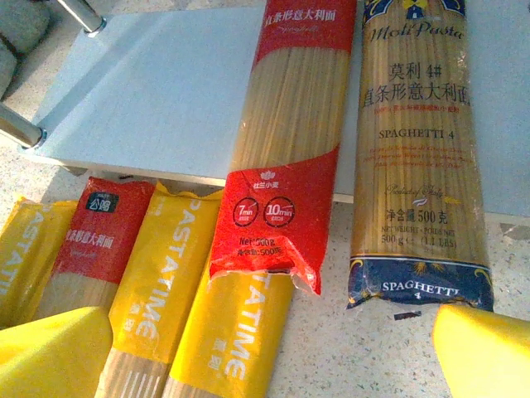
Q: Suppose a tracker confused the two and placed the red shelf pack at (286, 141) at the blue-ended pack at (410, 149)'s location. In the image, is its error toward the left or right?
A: right
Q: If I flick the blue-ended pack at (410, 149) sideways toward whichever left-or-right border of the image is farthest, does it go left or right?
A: left
